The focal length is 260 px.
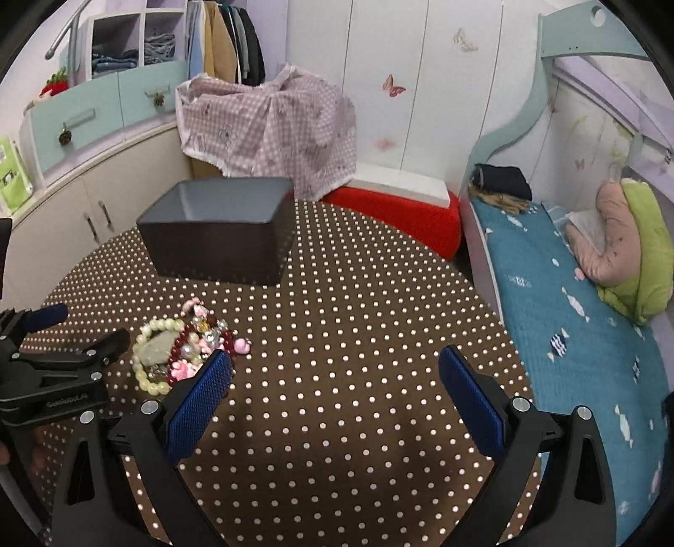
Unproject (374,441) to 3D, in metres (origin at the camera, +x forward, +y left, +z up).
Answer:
(0.147, -0.028, -0.106)

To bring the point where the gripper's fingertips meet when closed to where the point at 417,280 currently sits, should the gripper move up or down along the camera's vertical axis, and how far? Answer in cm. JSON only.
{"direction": "up", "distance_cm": 3.6}

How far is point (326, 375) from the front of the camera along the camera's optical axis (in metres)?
0.18

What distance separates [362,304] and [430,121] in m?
1.38

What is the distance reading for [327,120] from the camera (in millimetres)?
987

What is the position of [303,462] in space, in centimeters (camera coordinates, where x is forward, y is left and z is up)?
(13.5, 1.8, -11.5)

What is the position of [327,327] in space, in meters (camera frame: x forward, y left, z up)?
(0.214, 0.003, -0.039)

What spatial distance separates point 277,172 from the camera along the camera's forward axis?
0.78m

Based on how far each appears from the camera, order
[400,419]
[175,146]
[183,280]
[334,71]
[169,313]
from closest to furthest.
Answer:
[400,419] < [169,313] < [183,280] < [175,146] < [334,71]

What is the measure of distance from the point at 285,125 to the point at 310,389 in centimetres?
84.2

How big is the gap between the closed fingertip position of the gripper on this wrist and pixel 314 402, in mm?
62

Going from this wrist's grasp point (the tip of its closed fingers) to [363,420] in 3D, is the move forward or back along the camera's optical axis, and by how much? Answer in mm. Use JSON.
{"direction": "forward", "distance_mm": 29}

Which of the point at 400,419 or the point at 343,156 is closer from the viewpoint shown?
the point at 400,419

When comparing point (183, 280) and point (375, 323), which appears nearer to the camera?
point (375, 323)

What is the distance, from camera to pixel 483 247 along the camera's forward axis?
2.847 feet

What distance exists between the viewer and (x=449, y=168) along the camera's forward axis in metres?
1.30

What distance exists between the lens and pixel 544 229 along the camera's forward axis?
38.61 inches

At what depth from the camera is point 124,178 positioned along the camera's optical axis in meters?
0.63

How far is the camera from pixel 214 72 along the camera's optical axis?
0.79 metres

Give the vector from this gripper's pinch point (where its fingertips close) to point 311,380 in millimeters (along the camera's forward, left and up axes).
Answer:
(50, 16, -36)

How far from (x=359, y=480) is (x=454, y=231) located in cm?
127.0

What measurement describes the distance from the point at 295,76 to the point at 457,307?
142.7 cm

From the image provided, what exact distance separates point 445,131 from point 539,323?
1115 mm

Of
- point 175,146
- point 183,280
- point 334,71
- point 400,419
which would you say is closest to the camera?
point 400,419

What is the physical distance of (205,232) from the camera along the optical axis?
196mm

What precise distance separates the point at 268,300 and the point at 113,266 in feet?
0.76

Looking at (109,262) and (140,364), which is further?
(109,262)
